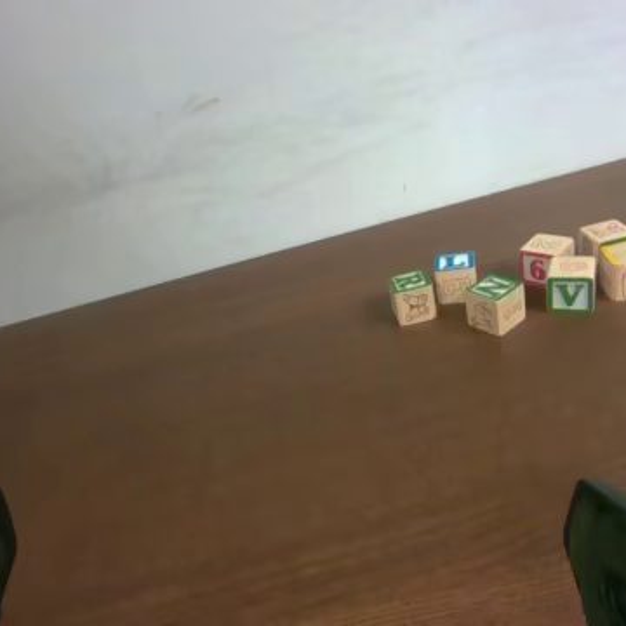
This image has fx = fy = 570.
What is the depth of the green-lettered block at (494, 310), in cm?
41.5
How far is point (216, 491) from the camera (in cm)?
34.4
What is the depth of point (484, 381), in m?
0.367
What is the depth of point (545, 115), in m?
0.577
